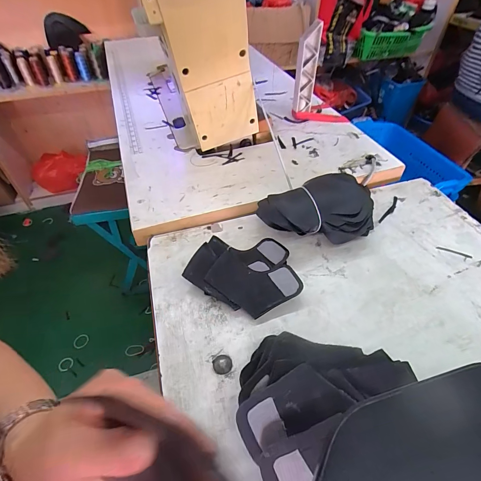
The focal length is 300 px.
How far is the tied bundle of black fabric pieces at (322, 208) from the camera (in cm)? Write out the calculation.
Edge pixels: (266, 225), (370, 191)
Actual size ≈ 18.5 cm
Size in pixels = sqrt((370 - 266)^2 + (225 - 191)^2) = 109 px
Distance from the camera = focal length * actual size / size in pixels = 300 * 18.5 / 109 = 50.9 cm
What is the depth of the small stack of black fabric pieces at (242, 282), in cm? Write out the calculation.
Edge pixels: (202, 244), (296, 296)
Actual size ≈ 15.9 cm
Size in pixels = sqrt((296 - 202)^2 + (296 - 244)^2) = 107 px
Distance from the camera = focal length * actual size / size in pixels = 300 * 15.9 / 107 = 44.6 cm
